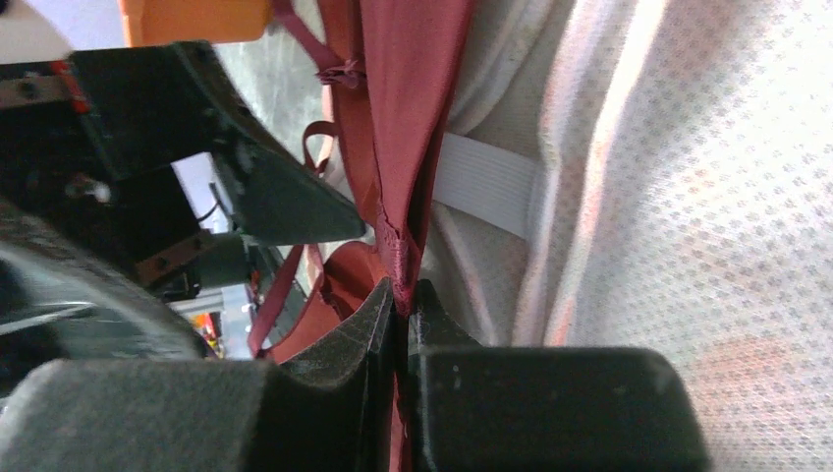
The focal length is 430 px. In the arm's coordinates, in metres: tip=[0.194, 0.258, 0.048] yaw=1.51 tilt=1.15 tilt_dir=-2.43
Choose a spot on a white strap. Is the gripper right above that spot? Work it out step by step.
White strap: at (484, 182)
Going straight down, the gripper lands at: (408, 287)
Offset right in the picture ~ 0.003 m
Offset up in the picture ~ 0.036 m
Picture right, in the arm's axes = (cos(yaw), sin(yaw)) = (cos(1.51), sin(1.51)) = (0.061, 0.998)
Picture up, in the arm's axes = (-sin(yaw), cos(yaw)) = (-0.998, 0.061)
Move = offset right * picture right + offset up * picture up = 0.003 * (0.061, 0.998) + 0.036 * (-0.998, 0.061) = (-0.036, 0.005) m
Goal = tip + move = (0.194, 0.258) + (-0.036, 0.005) = (0.158, 0.263) m
Distance to move = sqrt((-0.036)**2 + 0.005**2) = 0.036 m
Lined up (within 0.02 m)? 0.036 >= 0.02, so no
